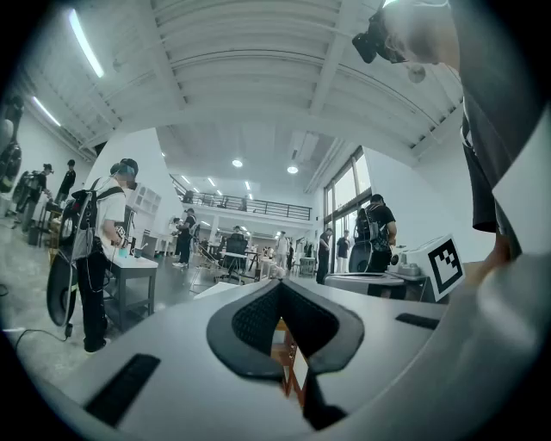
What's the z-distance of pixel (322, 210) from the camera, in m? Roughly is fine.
6.18

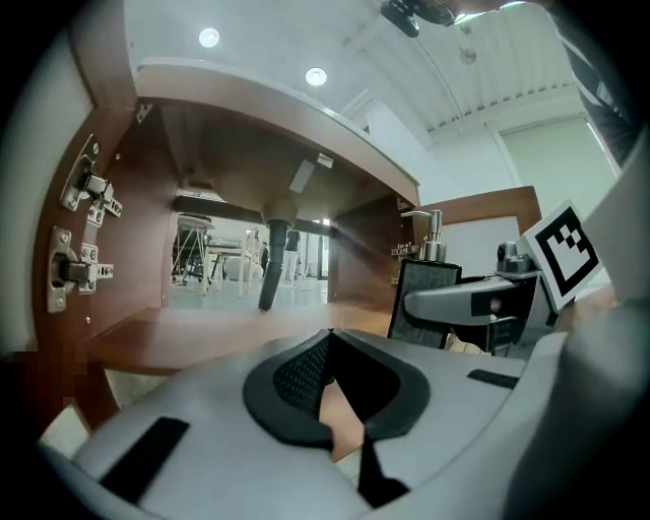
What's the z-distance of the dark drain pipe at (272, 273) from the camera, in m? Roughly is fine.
0.32

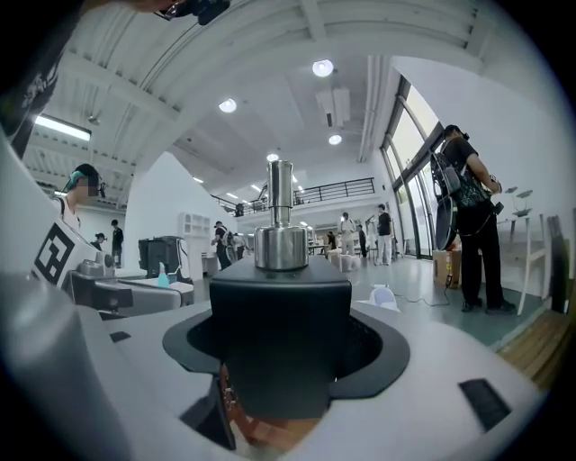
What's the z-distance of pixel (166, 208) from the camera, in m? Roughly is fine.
2.77

